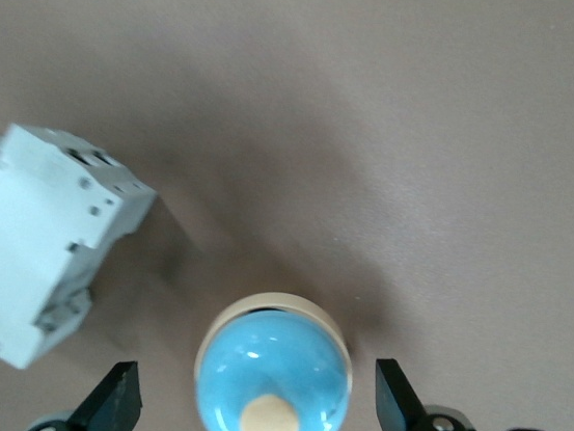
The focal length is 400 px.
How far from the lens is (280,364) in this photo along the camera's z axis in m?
0.138

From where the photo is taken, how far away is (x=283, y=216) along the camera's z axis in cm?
16.6

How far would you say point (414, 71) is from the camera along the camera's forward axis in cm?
15.9

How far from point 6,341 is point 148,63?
4.51 inches

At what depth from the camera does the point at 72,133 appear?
0.534ft

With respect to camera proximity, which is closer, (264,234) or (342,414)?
(342,414)

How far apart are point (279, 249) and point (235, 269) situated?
0.021 meters

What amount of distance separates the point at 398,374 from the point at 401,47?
121 millimetres

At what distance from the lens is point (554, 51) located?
0.157 metres

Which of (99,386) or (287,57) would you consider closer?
(99,386)

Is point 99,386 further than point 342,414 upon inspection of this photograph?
No

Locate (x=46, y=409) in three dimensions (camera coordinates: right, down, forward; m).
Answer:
(-0.109, 0.088, 0.178)

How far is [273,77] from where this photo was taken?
0.523ft

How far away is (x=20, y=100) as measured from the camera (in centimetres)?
16.1

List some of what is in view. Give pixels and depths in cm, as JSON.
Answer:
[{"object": "blue bell", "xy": [272, 387], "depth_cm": 13.5}, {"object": "white circuit breaker", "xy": [27, 246], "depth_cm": 13.3}]

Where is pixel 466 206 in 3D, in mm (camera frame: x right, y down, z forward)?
(74, -4, 165)

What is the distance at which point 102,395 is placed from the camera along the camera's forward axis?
12.2 cm

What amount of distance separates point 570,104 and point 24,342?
224 millimetres
